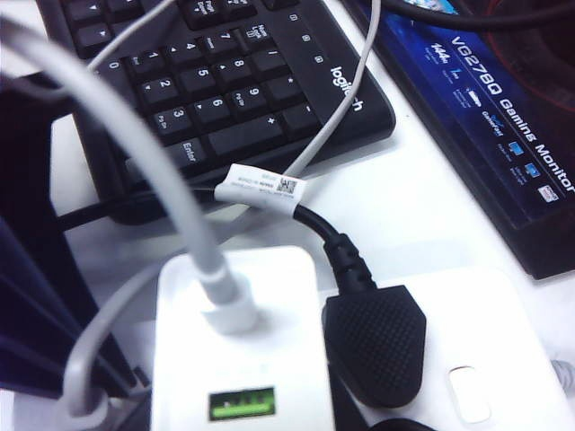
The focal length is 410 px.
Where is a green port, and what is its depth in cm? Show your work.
Location: (248, 403)
Edge pixels: (209, 407), (274, 400)
Size in pixels = √((274 − 209)² + (407 − 400)²) = 65 px
Real size ≈ 1.3 cm
Depth = focal length × real size / size in pixels = 410 × 1.3 / 65 = 8.2 cm
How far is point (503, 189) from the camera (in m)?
0.207
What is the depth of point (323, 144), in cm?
20.0
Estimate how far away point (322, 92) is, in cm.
20.7
